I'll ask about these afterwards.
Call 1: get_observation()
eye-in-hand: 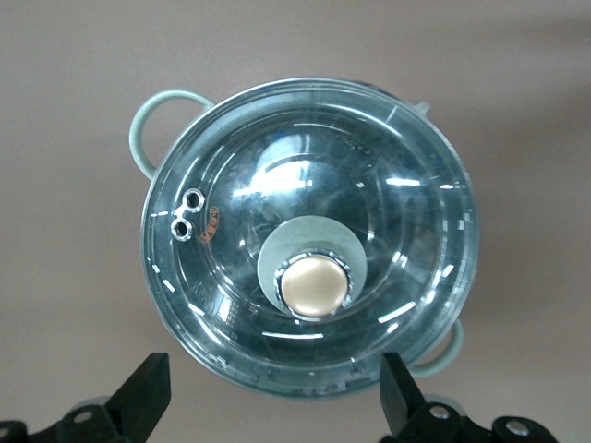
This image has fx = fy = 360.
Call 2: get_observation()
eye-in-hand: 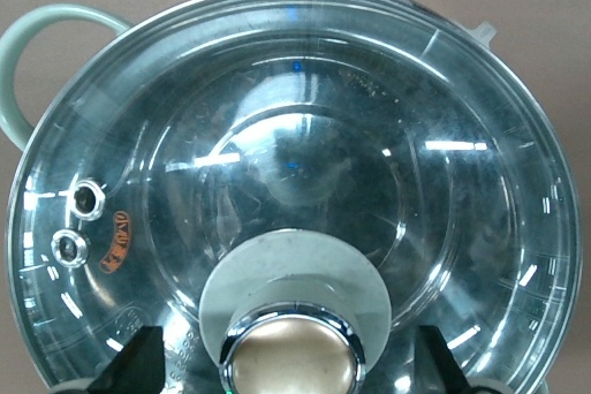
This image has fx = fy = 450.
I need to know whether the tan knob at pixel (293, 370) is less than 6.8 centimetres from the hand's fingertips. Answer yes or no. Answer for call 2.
Yes
